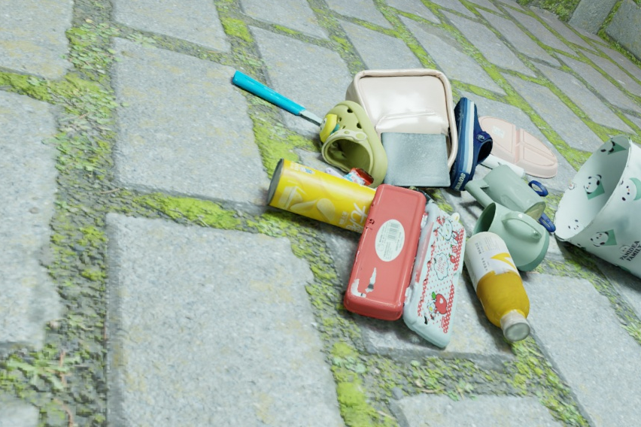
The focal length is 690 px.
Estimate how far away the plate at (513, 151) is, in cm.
160.6
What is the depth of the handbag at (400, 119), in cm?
124.7
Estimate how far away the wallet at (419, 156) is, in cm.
118.6
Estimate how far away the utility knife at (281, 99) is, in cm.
124.9
